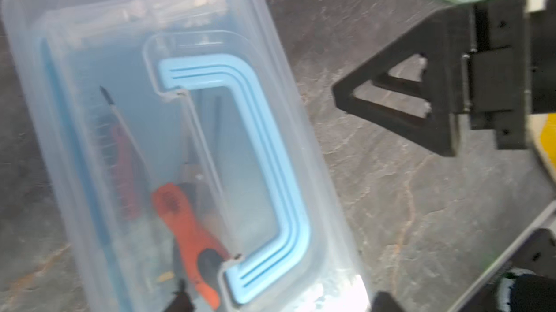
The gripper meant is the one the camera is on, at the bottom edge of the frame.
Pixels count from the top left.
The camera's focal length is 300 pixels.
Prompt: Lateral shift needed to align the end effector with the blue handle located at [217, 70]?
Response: I'd say 3.1 cm to the left.

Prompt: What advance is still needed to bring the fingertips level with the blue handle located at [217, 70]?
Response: Around 10.2 cm forward.

